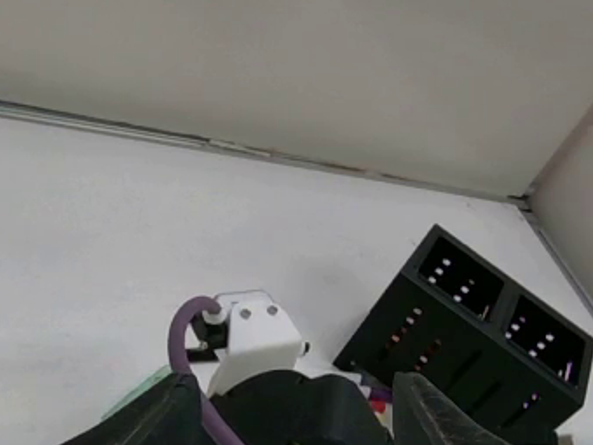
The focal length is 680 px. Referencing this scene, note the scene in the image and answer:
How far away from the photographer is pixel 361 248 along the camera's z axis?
31.63 inches

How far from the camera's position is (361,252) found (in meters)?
0.797

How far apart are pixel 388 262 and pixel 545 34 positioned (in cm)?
37.5

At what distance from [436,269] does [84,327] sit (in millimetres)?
323

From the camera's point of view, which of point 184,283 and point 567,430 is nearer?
point 184,283

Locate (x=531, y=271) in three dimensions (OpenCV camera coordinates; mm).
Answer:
(327, 68, 937)

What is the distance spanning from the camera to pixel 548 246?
101.8cm

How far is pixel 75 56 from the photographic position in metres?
0.732

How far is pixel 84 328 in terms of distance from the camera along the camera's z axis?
1.813 ft

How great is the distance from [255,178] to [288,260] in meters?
0.132

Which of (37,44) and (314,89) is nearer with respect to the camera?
(37,44)

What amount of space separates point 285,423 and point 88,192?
459 millimetres

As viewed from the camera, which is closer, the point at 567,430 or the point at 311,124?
the point at 567,430

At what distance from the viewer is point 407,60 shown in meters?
0.867

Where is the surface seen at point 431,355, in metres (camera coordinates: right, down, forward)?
(0.119, 0.117, 0.589)

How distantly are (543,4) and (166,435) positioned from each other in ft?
2.885

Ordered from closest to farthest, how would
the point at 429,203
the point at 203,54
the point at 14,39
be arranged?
the point at 14,39
the point at 203,54
the point at 429,203

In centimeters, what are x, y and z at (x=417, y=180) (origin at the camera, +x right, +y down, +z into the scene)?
(17.8, -5.9, 101.0)

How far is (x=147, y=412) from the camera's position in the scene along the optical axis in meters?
0.115

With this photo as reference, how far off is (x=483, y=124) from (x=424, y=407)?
3.020 feet

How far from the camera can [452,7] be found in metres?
0.835

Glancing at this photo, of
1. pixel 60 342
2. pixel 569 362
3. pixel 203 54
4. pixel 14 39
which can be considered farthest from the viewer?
pixel 203 54

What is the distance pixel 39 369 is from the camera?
50.7 cm
